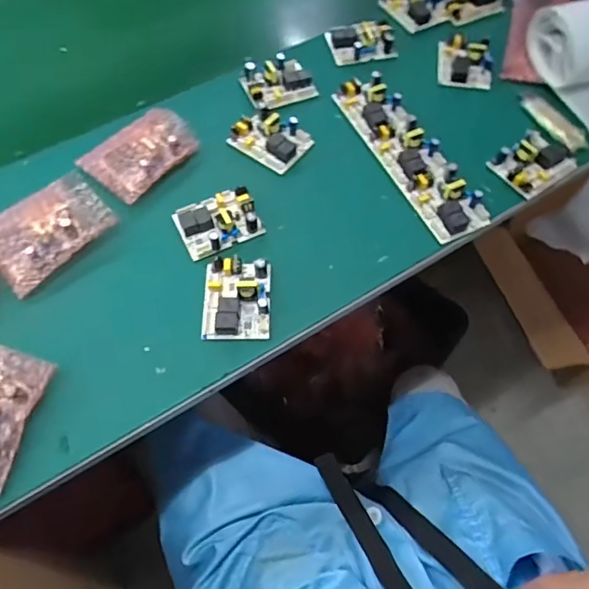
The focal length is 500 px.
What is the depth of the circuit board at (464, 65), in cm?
64.6
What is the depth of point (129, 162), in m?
0.538
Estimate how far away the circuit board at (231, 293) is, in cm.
47.6
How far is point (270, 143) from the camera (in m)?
0.560
